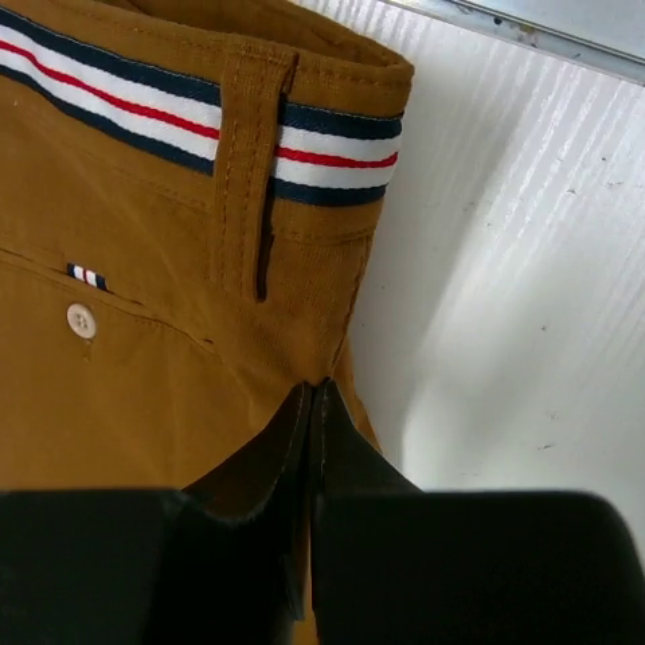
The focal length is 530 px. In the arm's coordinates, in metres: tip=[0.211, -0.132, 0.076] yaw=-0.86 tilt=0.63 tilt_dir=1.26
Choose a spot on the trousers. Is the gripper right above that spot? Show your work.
Trousers: pixel (65, 403)
Going straight down, the gripper lands at: (344, 364)
Error right in the image ≈ -0.141 m
Error up in the image ≈ -0.045 m
Image right, in the arm's axes = (cos(yaw), sin(yaw)) = (cos(-0.86), sin(-0.86)) = (0.652, -0.758)
Image up, in the arm's axes = (-sin(yaw), cos(yaw)) = (0.758, 0.652)
Move = error right × image right + error up × image up = -0.141 × (0.652, -0.758) + (-0.045) × (0.758, 0.652) = (-0.126, 0.078) m
Target = tip + move = (0.211, -0.132) + (-0.126, 0.078) = (0.085, -0.054) m
Length of the move = √((-0.126)² + 0.078²) = 0.148 m
Lined up (within 0.02 m)? 0.148 ≥ 0.02, so no
